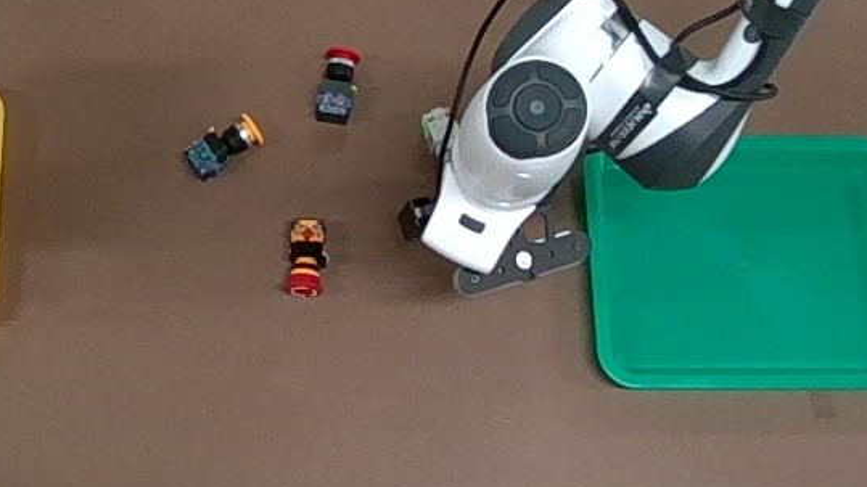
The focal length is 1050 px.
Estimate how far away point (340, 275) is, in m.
1.084
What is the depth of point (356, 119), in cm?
113.7
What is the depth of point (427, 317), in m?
1.068
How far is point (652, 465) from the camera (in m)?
1.020
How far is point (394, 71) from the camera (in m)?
1.156
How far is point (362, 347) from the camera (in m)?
1.059
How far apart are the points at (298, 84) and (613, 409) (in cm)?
47.2
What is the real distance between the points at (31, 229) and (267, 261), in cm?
25.1
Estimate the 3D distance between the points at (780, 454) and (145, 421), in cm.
62.2
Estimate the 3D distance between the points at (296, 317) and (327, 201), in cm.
12.8
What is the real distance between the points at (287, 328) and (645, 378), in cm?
35.8
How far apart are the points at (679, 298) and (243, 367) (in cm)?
44.9
